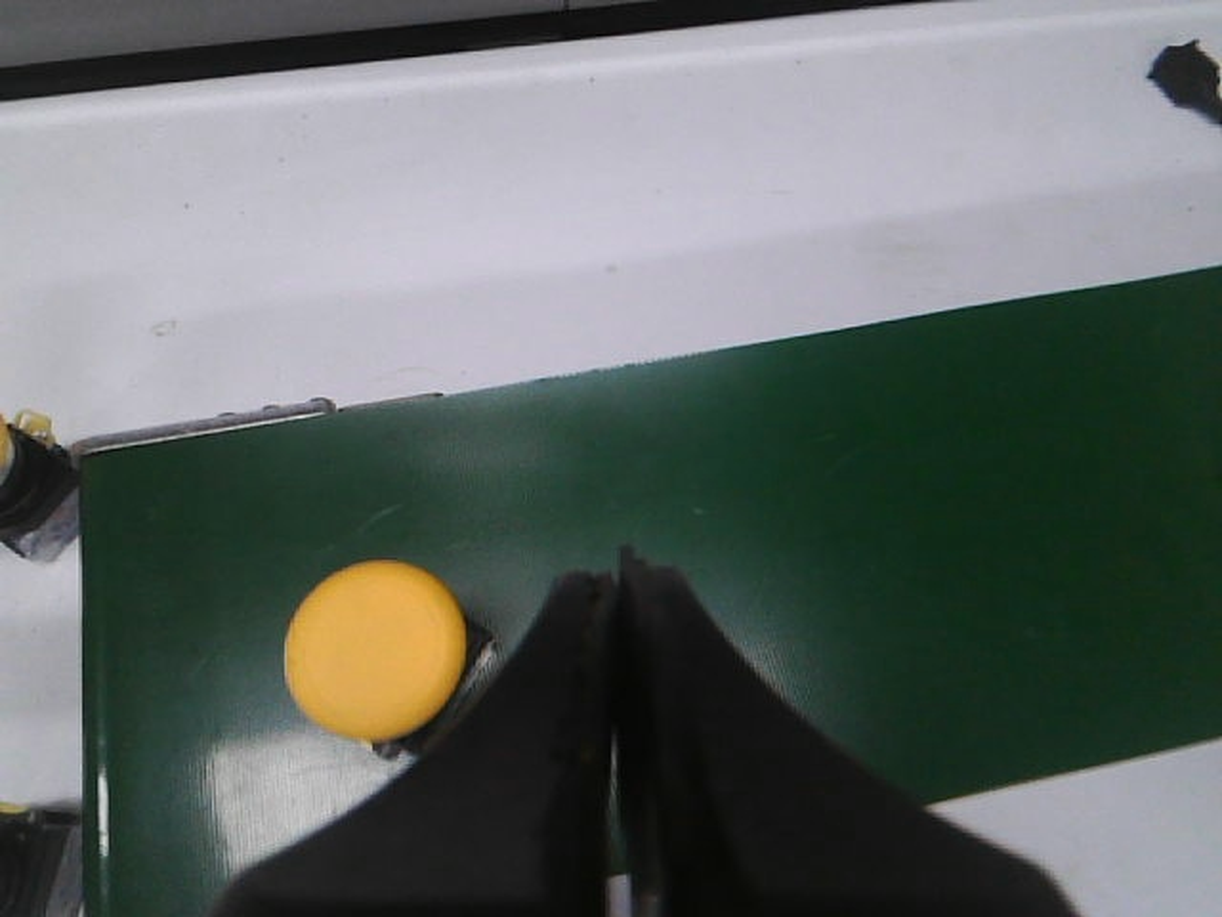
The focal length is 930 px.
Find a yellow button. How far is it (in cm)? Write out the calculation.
Location: (375, 644)
Opposite edges: (285, 650), (464, 650)
Apparent size = 464 - 285 = 179 px
Actual size ≈ 4.3 cm
Depth = focal length · actual size / apparent size = 930 · 4.3 / 179 = 22.3 cm
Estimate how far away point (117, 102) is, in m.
0.41
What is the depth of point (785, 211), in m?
0.41
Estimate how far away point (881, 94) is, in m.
0.43
